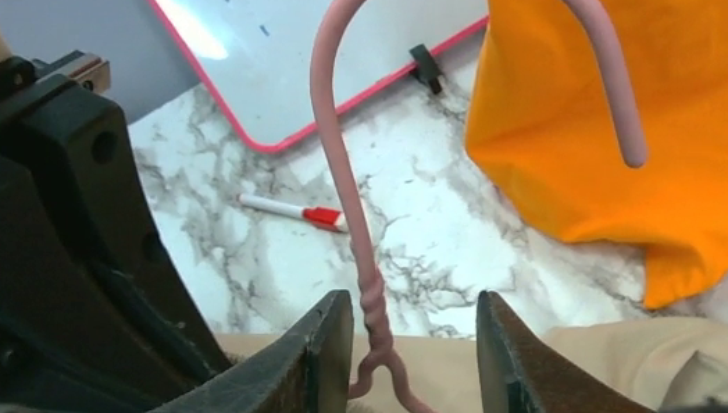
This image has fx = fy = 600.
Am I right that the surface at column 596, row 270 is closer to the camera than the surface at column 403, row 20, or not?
yes
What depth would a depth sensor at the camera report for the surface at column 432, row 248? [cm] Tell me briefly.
Around 41.4 cm.
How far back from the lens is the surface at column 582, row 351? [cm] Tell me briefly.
Approximately 30.7 cm.
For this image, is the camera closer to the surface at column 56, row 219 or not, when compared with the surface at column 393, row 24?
yes
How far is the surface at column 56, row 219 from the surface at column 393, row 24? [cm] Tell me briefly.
About 38.6 cm, straight-line.
